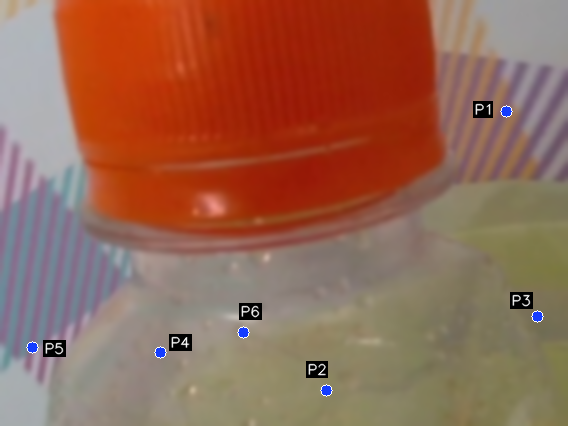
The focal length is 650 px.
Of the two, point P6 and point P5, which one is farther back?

As for point P6 and point P5, the farther away is point P5.

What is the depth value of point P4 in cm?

The camera is separated from point P4 by 7.2 cm.

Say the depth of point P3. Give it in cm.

The camera sees point P3 at a depth of 22.4 cm.

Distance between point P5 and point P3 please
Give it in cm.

Going straight from point P5 to point P3 covers 33.8 cm.

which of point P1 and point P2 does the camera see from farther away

In this photo, of point P1 and point P2, the more distant one is point P1.

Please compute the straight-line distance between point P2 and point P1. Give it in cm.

The estimated distance from point P1 to point P2 is 21.8 cm.

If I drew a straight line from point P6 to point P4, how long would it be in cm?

Point P4 lies at a distance from point P6 of about 1.0 cm.

